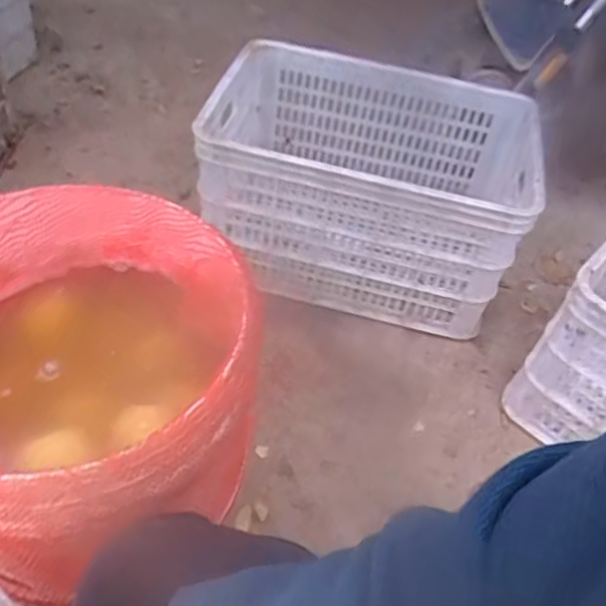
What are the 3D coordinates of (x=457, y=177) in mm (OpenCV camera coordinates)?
(334, -273, 1348)

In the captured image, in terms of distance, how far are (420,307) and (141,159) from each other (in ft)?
2.277

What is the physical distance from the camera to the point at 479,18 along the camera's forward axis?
59.25 inches

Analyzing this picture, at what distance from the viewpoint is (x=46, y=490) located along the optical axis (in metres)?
0.423

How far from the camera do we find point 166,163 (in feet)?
4.536

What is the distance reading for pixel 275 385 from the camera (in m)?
0.960

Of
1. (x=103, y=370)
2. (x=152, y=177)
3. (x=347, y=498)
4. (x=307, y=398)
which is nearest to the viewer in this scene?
(x=103, y=370)

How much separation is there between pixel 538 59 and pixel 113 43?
3.553 ft

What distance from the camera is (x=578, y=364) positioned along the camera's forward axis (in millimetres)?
833

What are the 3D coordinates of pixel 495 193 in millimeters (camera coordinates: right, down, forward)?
(402, -230, 1302)

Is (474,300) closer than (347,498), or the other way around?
(347,498)

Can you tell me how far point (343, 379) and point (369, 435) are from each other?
0.104m

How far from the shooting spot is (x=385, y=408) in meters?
0.969

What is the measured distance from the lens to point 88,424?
0.575 meters

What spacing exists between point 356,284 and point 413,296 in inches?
3.88

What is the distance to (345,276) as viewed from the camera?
1062 mm

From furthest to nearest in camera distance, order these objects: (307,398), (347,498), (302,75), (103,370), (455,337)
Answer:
(302,75) → (455,337) → (307,398) → (347,498) → (103,370)

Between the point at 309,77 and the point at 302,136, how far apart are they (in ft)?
0.466

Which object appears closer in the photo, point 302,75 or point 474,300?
point 474,300

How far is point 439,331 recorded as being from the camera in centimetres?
108.8

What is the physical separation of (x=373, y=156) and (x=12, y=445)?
3.222 feet

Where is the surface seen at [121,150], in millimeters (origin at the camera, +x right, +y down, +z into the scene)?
(-387, -324, 1328)

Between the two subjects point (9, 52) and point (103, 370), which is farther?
point (9, 52)
